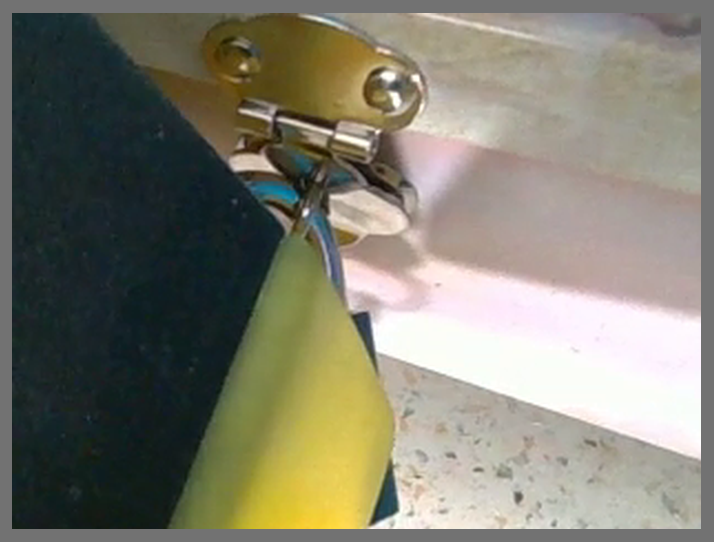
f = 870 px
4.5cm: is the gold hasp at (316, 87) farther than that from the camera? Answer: yes
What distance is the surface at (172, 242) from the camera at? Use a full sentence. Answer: From the viewpoint of this photo, the surface at (172, 242) is 6.3cm away.
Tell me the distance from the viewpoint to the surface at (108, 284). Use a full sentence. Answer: Looking through the camera, the surface at (108, 284) is about 6.0cm away.
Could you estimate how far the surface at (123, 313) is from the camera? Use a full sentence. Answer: Relative to the camera, the surface at (123, 313) sits at a depth of 6.0cm.
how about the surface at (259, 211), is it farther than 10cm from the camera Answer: no
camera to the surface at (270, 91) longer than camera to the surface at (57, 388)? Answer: yes
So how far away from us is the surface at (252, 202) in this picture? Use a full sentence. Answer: The surface at (252, 202) appears at a camera distance of 6.7cm.
